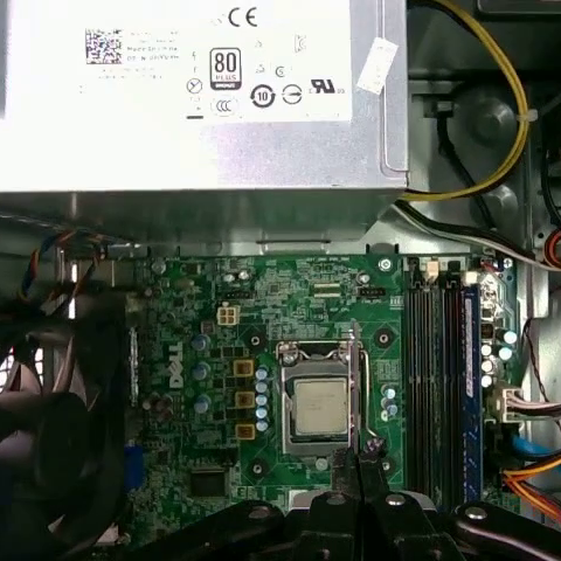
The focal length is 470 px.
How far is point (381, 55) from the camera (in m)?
0.130
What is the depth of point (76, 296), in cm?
22.9
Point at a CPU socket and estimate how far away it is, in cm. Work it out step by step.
Pixel: (320, 373)
Opposite edges: (320, 342), (323, 455)
Size in pixels = √((323 − 320)² + (455 − 342)²) = 113 px
Physical size ≈ 6.5 cm
Distance = focal length × physical size / size in pixels = 470 × 6.5 / 113 = 27.0 cm
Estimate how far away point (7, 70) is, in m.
0.127
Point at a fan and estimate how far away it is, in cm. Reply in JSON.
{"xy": [53, 437], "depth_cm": 16.2}
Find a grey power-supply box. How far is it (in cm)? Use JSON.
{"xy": [144, 119], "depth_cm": 12.9}
